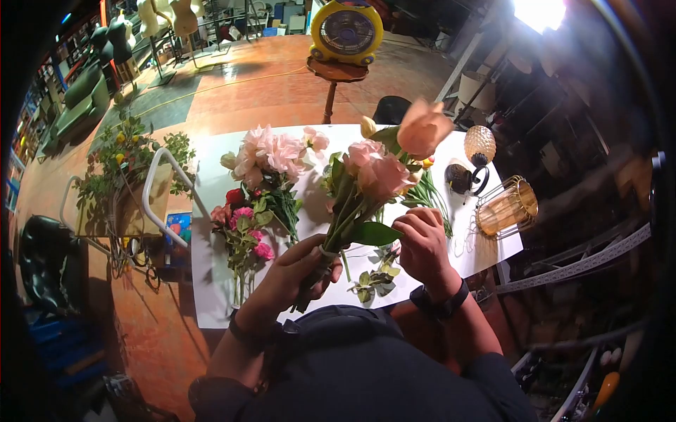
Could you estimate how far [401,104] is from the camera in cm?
167.8

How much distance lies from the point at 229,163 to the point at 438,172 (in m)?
0.804

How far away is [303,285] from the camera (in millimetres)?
260

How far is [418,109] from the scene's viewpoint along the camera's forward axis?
171mm

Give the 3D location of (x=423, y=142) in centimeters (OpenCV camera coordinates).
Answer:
(7.9, -6.1, 18.3)

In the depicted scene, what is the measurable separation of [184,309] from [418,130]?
1.542 meters

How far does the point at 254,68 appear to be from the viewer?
6.562ft

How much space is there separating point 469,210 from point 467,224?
0.217 feet

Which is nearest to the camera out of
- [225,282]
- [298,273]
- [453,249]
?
[298,273]

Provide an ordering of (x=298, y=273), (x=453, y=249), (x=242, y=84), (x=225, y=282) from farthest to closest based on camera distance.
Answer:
1. (x=242, y=84)
2. (x=453, y=249)
3. (x=225, y=282)
4. (x=298, y=273)

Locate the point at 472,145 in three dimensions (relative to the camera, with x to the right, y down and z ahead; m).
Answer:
(0.548, -0.251, 0.725)

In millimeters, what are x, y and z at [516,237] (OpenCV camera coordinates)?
(893, 149, 798)

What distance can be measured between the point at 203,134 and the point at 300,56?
1.513m

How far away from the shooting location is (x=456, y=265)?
0.693 m

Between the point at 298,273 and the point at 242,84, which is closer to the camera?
the point at 298,273

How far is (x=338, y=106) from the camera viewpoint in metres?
1.922

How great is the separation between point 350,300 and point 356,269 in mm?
95

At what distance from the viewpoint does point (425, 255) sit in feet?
0.900

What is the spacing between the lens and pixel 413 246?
0.894 ft

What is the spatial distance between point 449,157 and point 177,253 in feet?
4.194

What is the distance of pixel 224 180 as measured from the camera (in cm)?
67.9

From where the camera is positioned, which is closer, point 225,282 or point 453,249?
point 225,282
